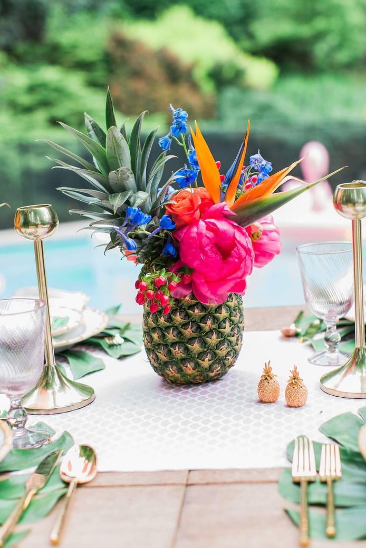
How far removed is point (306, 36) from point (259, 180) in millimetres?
11853

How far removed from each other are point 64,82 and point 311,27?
4790 mm

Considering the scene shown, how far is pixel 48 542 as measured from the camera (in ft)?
1.98

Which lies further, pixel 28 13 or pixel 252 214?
pixel 28 13

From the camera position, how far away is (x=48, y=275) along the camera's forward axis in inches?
201

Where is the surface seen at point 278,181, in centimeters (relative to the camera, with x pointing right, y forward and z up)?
(13, 89, 13)

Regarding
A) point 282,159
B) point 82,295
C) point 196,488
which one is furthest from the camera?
point 282,159

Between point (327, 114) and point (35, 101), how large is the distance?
203 inches

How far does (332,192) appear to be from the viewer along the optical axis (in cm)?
751

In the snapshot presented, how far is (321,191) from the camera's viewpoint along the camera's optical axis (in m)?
4.70

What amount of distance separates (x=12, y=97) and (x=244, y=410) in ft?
32.8

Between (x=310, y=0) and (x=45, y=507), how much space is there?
41.3 feet

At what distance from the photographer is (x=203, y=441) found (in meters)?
0.80

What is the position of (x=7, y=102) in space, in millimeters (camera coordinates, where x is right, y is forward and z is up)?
(-2738, 10006, 2680)

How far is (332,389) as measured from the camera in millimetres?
903

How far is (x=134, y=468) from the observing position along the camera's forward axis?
737 millimetres

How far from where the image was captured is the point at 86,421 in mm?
882

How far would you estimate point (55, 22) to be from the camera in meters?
10.7

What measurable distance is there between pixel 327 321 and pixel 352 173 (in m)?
7.34

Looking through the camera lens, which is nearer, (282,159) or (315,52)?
(282,159)

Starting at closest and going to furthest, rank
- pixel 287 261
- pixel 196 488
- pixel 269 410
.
pixel 196 488
pixel 269 410
pixel 287 261

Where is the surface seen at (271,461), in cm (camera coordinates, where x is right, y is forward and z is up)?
(10, 73, -21)

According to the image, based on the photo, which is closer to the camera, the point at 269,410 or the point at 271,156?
the point at 269,410
